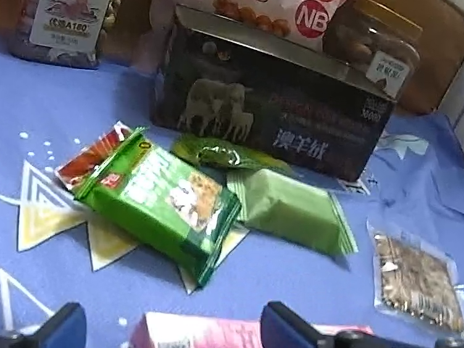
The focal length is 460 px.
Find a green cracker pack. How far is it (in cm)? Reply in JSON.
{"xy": [161, 206], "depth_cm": 22.8}
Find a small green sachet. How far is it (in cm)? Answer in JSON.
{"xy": [215, 154], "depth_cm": 31.6}
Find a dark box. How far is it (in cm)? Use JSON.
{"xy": [270, 102], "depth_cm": 36.2}
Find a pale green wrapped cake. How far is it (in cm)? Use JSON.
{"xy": [292, 209], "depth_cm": 28.5}
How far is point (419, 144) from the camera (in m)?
0.56
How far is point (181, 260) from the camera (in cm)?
22.6
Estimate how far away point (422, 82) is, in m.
0.64
